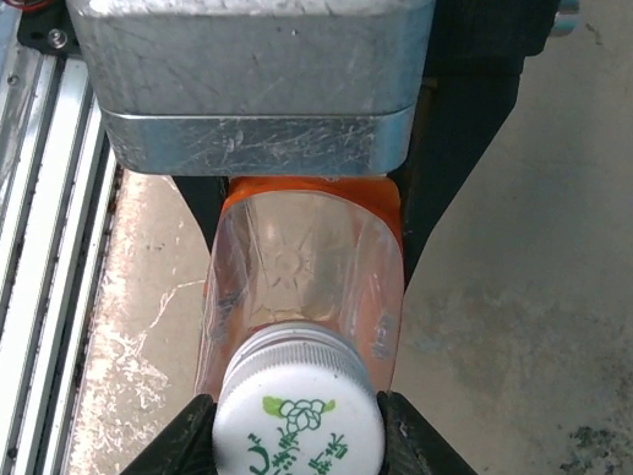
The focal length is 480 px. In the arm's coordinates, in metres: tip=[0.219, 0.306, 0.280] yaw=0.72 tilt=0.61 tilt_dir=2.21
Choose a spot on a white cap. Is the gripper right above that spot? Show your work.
White cap: at (299, 437)
Where the gripper would land: (297, 417)
Gap right in the picture ≈ 0.000 m
Gap up in the picture ≈ 0.000 m
Picture right, in the arm's axes = (cos(yaw), sin(yaw)) = (cos(0.72), sin(0.72)) = (0.752, 0.659)
Picture up, in the arm's axes = (-sin(yaw), cos(yaw)) = (-0.659, 0.752)
Move = gap right × picture right + gap up × picture up = 0.000 × (0.752, 0.659) + 0.000 × (-0.659, 0.752) = (0.000, 0.000) m
Goal = tip + move = (0.219, 0.306) + (0.000, 0.000) = (0.219, 0.306) m
Length of the move = √(0.000² + 0.000²) = 0.000 m
Lined up (within 0.02 m)? 0.000 < 0.02, so yes
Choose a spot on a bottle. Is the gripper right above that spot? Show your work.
Bottle: at (305, 284)
Where the gripper would land: (297, 417)
Gap right in the picture ≈ 0.004 m
Gap up in the picture ≈ 0.029 m
Picture right, in the arm's axes = (cos(yaw), sin(yaw)) = (cos(0.72), sin(0.72)) = (0.752, 0.659)
Picture up, in the arm's axes = (-sin(yaw), cos(yaw)) = (-0.659, 0.752)
Move = gap right × picture right + gap up × picture up = 0.004 × (0.752, 0.659) + 0.029 × (-0.659, 0.752) = (-0.016, 0.024) m
Goal = tip + move = (0.219, 0.306) + (-0.016, 0.024) = (0.203, 0.330) m
Length of the move = √((-0.016)² + 0.024²) = 0.029 m
Lined up (within 0.02 m)? 0.029 ≥ 0.02, so no
